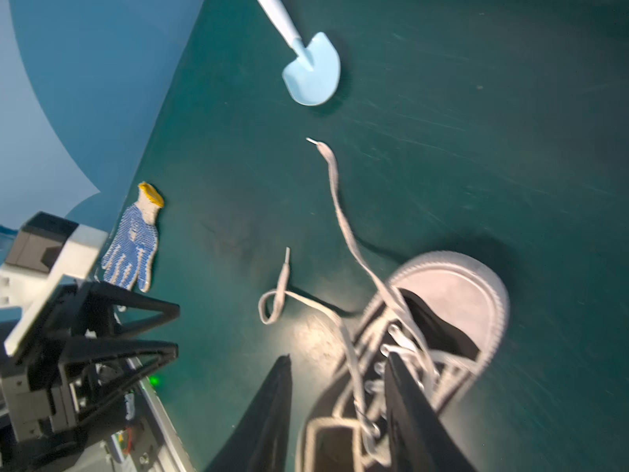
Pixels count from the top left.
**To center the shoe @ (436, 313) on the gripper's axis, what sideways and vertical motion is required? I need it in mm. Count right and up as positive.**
+84, -71

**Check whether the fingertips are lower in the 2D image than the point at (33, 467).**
no

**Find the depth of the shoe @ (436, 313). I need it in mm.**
209

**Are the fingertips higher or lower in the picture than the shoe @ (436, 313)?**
lower

